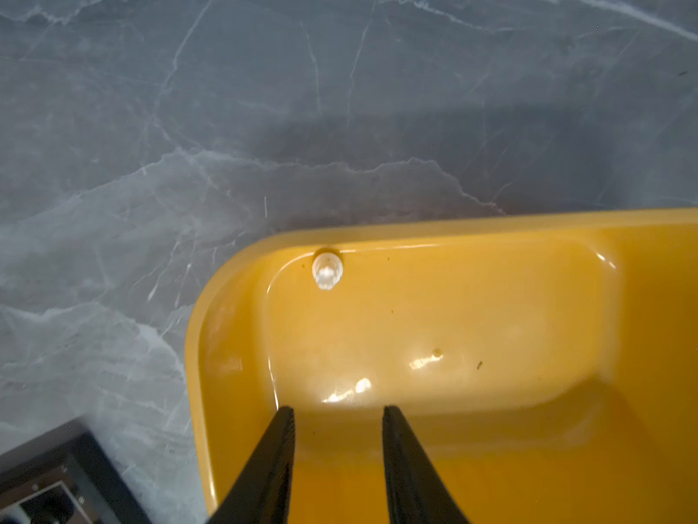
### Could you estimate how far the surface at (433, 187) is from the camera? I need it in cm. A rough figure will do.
Close to 17 cm.

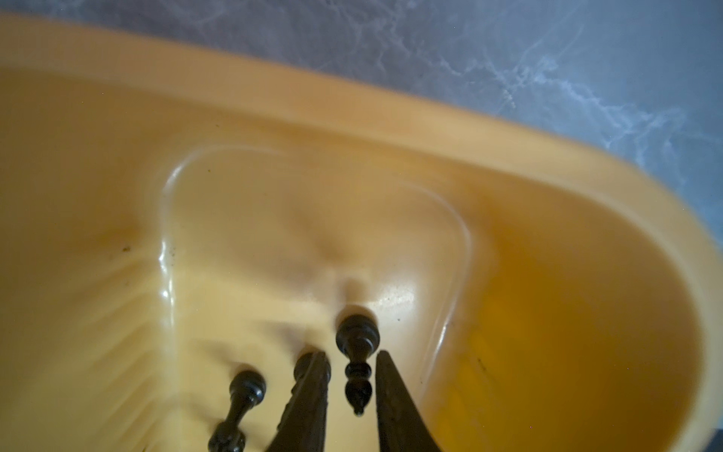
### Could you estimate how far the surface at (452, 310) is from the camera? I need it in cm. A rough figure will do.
Close to 11 cm.

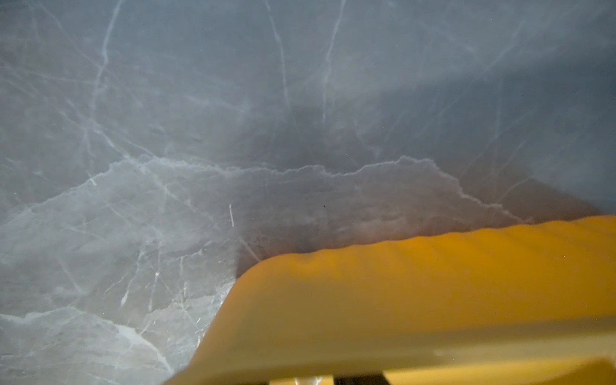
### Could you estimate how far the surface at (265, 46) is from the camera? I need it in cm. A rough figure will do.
Close to 9 cm.

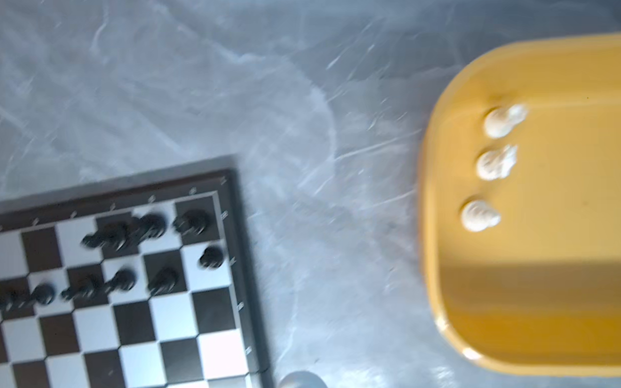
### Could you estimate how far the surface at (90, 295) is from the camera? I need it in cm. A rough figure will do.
Close to 24 cm.

